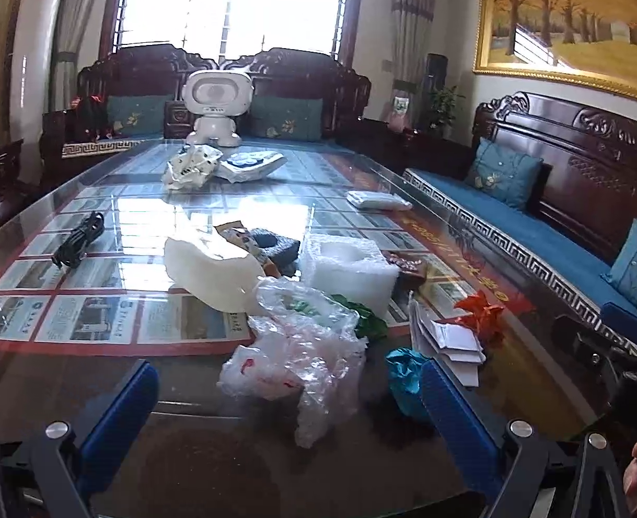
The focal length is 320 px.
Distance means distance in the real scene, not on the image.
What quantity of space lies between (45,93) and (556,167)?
131.22 inches

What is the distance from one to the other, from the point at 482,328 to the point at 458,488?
0.160 m

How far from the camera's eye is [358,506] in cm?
14.8

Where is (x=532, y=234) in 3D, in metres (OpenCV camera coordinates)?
(0.881, -0.108, 1.107)

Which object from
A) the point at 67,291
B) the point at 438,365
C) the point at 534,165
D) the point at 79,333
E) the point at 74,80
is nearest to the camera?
the point at 438,365

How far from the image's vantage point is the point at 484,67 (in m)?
1.795

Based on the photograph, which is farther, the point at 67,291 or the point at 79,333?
the point at 67,291

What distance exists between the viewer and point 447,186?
1569 mm

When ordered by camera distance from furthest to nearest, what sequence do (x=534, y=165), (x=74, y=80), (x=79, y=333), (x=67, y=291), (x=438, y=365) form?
(x=74, y=80) → (x=534, y=165) → (x=67, y=291) → (x=79, y=333) → (x=438, y=365)

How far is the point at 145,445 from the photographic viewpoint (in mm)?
155

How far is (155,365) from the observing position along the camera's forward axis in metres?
0.216

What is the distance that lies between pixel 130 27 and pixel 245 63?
1053mm

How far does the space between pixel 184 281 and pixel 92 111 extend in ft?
6.609

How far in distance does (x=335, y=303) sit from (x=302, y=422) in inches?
3.49

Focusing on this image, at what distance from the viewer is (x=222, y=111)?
1054mm

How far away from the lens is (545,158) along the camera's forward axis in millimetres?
1372

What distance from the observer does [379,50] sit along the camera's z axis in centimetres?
217.6

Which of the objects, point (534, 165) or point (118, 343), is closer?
point (118, 343)

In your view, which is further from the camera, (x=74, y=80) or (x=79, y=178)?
(x=74, y=80)

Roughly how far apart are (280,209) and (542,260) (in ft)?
2.824

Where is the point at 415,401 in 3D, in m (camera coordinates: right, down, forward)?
(0.068, 0.096, 0.198)

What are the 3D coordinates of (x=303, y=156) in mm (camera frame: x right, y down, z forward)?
(-51, -371, 1125)

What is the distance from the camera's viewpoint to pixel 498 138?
172.2 centimetres
